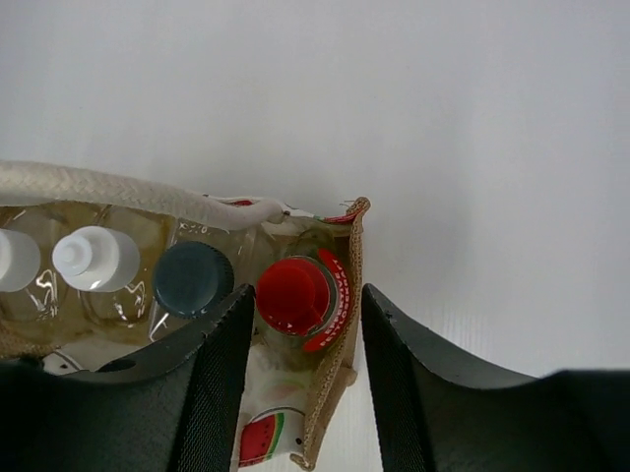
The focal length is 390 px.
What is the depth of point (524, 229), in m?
0.34
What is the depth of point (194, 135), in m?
0.38
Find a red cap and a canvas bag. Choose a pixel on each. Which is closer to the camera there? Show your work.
Red cap: at (291, 290), depth ≈ 14.8 cm
Canvas bag: at (27, 182), depth ≈ 10.2 cm
Compare the depths: 10.2 < 14.8
Answer: canvas bag
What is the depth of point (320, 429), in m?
0.21
